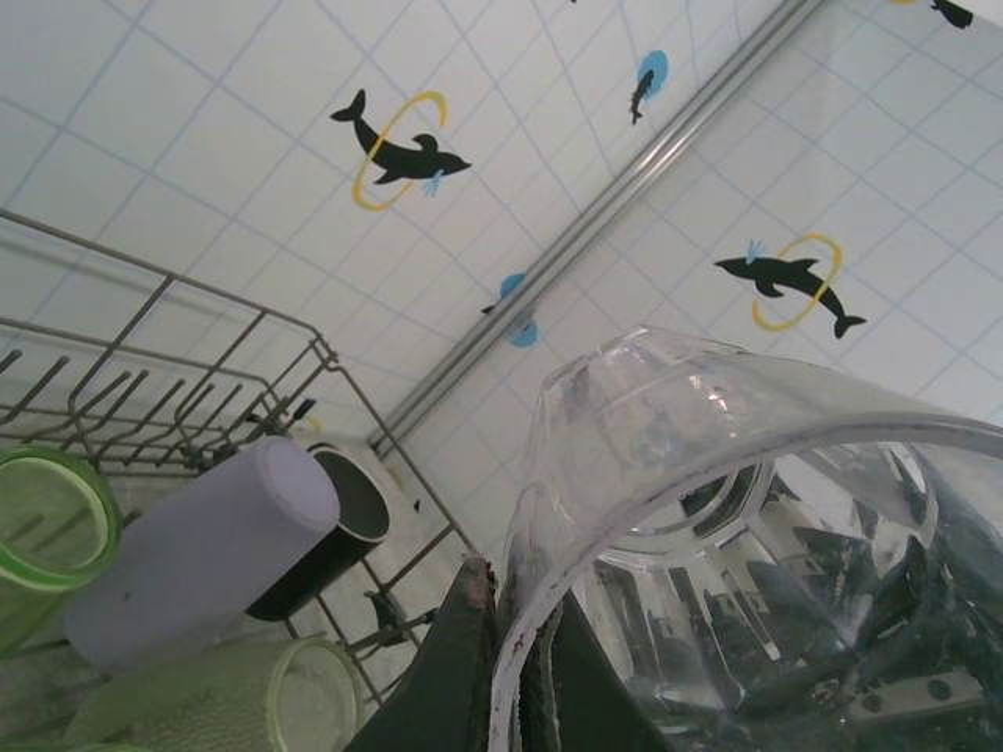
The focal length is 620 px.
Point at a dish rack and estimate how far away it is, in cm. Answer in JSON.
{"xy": [151, 414], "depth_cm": 55.0}
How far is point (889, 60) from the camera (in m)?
0.769
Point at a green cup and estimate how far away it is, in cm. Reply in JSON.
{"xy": [60, 520], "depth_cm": 25.4}
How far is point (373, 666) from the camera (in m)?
0.528
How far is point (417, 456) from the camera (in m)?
0.930
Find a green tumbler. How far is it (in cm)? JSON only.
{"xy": [256, 696], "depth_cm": 24.3}
